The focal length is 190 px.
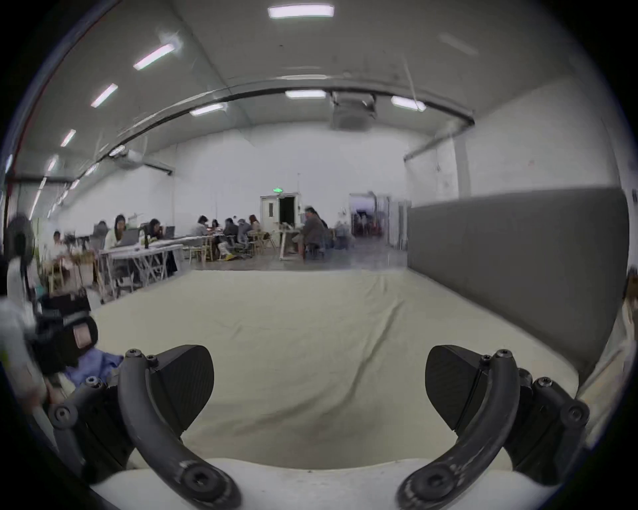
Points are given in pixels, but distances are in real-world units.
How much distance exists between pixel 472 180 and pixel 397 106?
4.154 m

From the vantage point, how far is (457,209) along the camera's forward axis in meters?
0.782

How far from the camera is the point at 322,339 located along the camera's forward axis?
1.846 ft

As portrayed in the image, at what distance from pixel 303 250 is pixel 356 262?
131.4 centimetres

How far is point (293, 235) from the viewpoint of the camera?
4.670 metres

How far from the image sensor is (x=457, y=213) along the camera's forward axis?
2.563 ft

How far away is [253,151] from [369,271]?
7.471 meters

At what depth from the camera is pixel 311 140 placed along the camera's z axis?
21.945ft

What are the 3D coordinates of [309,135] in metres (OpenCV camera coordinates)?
(-0.395, -4.834, 6.651)

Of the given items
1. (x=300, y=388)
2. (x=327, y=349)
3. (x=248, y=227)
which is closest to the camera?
(x=300, y=388)

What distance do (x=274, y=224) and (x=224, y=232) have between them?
2.782 metres

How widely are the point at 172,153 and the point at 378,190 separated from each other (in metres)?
9.741

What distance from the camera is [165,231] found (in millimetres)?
2556

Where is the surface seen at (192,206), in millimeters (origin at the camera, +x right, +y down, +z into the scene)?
(-5540, -2152, 6886)

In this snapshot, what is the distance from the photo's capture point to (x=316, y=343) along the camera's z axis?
0.542m

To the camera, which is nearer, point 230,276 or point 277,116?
point 230,276

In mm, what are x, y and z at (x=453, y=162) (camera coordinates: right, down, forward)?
(5475, -3777, 5809)

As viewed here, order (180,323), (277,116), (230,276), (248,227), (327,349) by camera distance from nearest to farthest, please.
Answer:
(327,349)
(180,323)
(230,276)
(248,227)
(277,116)

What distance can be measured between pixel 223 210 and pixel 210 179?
4.965 ft

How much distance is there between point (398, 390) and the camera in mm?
325

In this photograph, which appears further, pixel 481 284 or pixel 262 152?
pixel 262 152

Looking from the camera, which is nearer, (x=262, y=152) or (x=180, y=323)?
(x=180, y=323)

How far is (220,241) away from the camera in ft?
15.603
